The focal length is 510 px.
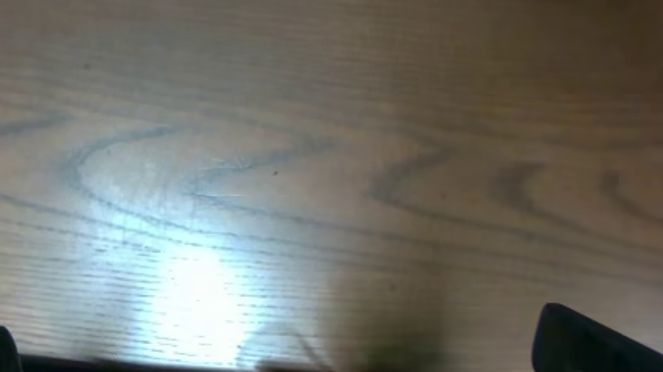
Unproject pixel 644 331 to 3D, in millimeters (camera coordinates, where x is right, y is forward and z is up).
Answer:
(253, 454, -119)

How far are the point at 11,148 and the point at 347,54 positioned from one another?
256 mm

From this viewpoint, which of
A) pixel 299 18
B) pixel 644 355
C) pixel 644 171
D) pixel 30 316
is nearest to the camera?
pixel 644 355

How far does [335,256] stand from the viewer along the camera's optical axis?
0.403 meters

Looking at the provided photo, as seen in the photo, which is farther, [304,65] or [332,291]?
[332,291]

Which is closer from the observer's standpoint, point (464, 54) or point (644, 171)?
point (464, 54)

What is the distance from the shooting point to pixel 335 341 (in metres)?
0.421

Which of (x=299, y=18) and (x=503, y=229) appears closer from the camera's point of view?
(x=299, y=18)

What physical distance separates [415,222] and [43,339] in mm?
312

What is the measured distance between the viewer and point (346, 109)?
37.5cm

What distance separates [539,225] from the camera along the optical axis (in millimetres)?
419

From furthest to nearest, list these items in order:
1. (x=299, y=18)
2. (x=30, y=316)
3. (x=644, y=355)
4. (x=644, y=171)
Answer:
(x=644, y=171), (x=30, y=316), (x=299, y=18), (x=644, y=355)

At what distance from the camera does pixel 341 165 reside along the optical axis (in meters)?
0.385

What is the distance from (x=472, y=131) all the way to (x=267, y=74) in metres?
0.156

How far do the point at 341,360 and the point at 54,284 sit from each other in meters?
0.239

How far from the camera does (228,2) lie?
0.344 metres

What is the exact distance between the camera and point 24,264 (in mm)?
370

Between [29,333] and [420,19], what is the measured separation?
387 mm

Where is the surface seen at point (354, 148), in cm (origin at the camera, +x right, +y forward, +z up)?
(1.6, 38.3, 2.8)

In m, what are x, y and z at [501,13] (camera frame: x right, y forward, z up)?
(0.118, 0.373, 0.122)

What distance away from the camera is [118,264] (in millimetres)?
380

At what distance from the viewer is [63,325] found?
0.387m

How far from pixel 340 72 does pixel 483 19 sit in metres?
0.107
